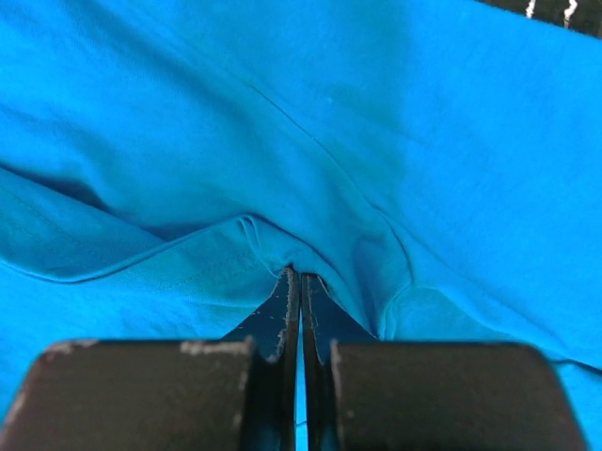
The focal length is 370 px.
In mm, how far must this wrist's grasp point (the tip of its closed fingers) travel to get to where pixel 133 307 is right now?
76

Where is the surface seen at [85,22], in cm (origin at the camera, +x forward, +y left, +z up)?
(12.9, 7.8, 7.4)

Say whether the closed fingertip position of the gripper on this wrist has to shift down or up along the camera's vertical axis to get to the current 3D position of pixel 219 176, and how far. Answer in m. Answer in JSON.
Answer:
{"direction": "up", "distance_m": 0.039}

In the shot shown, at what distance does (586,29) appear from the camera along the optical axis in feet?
0.389

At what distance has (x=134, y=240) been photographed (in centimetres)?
15.0

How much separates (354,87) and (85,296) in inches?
5.61

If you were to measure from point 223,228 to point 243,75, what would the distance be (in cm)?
5.7

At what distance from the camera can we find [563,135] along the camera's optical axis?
0.407 ft

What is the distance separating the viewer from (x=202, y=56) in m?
0.130

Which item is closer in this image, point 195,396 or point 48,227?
point 195,396

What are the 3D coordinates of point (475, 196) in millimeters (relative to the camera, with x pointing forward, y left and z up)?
(131, -61, 12)

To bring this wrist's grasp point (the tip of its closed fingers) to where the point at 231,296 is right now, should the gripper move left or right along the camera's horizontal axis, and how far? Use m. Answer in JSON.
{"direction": "left", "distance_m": 0.027}

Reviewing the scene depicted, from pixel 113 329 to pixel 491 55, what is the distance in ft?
0.615

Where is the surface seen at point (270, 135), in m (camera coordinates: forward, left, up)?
(0.134, 0.013, 0.034)

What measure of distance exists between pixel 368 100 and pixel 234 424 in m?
0.115

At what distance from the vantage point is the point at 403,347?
3.4cm

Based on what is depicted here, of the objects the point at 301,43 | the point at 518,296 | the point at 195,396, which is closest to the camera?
the point at 195,396

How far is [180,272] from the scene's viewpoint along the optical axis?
0.148 metres

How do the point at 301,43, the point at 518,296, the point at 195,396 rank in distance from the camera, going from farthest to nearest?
the point at 518,296 → the point at 301,43 → the point at 195,396

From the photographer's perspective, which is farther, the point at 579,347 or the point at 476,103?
the point at 579,347

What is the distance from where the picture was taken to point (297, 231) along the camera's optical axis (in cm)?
14.0

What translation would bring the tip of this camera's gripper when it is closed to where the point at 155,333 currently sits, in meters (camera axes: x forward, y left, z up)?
(0.018, 0.066, -0.028)

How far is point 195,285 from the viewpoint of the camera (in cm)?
14.7

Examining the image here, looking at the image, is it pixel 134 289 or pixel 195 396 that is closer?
pixel 195 396

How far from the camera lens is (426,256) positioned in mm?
138

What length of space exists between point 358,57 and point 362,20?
0.012 meters

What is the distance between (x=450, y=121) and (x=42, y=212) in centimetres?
16.4
